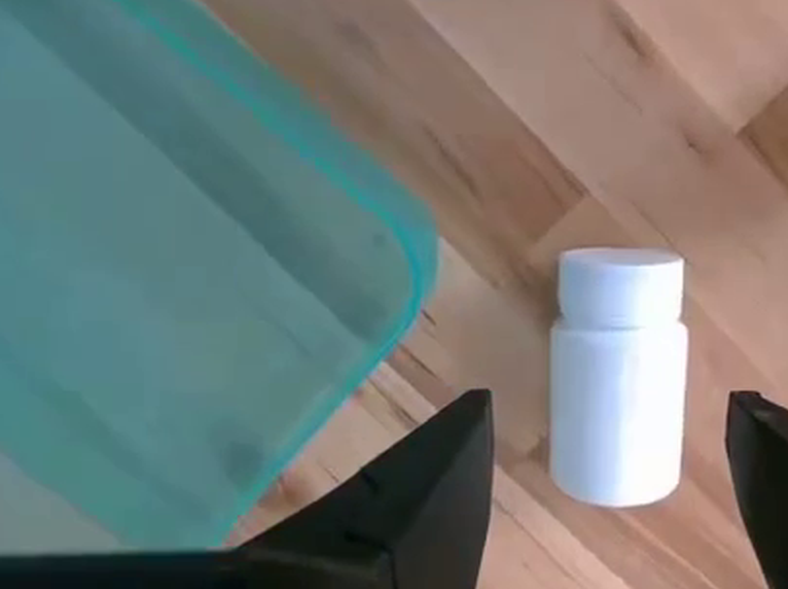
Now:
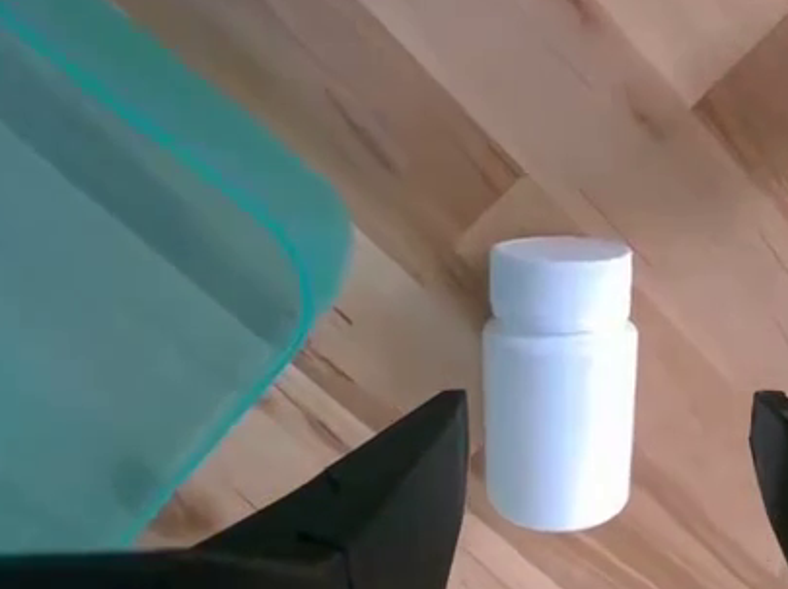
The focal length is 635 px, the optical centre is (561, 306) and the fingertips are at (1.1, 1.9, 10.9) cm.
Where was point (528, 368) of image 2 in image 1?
[589, 359]
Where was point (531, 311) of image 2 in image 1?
[593, 309]
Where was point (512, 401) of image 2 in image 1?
[575, 390]
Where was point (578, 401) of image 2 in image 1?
[634, 389]
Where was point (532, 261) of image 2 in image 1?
[595, 265]
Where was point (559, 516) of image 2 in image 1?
[615, 502]
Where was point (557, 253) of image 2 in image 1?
[617, 259]
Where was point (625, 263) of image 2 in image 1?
[677, 269]
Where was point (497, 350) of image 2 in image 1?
[562, 344]
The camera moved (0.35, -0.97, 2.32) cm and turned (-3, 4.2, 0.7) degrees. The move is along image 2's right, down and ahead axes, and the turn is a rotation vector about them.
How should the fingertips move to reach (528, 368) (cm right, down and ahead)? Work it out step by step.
Match in image 1: (589, 359)
Lens distortion: small
Corrected for the turn = (589, 359) rotated by (3, -4.2, -0.7) degrees = (543, 326)
Shift in y = 326 - 368 = -42 px
Pixels from centre = 326 - 306 = 20 px
Depth = (focal length * move down - pixels from centre * move ahead) / shift = (635 * (-0.97) - 20 * 2.32) / (-42) = (-615.95 - 46.4) / (-42) = -662.35 / (-42) = 15.8 cm
Right of the camera = (x - centre x) * depth / focal length = (528 - 561) * 15.8 / 635 = -0.8 cm
Down from the camera = (y - centre y) * depth / focal length = (368 - 306) * 15.8 / 635 = 1.5 cm
Offset = (right, down, depth) - fingertips = (-0.8, 1.5, 15.8) - (1.1, 1.9, 10.9) = (-1.9, -0.4, 4.9) cm
Would the fingertips close on that exact spot? no
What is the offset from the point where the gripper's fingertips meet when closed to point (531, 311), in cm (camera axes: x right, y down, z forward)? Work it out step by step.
Match in image 1: (593, 309)
Lens distortion: small
Corrected for the turn = (593, 309) rotated by (3, -4.2, -0.7) degrees = (546, 276)
Shift in y = 276 - 311 = -35 px
Pixels from centre = 276 - 306 = -30 px
Depth = (focal length * move down - pixels from centre * move ahead) / shift = (635 * (-0.97) - (-30) * 2.32) / (-35) = (-615.95 - (-69.6)) / (-35) = -546.35 / (-35) = 15.6 cm
Right of the camera = (x - centre x) * depth / focal length = (531 - 561) * 15.6 / 635 = -0.7 cm
Down from the camera = (y - centre y) * depth / focal length = (311 - 306) * 15.6 / 635 = 0.1 cm
Offset = (right, down, depth) - fingertips = (-0.7, 0.1, 15.6) - (1.1, 1.9, 10.9) = (-1.8, -1.8, 4.7) cm
Would the fingertips close on that exact spot? no
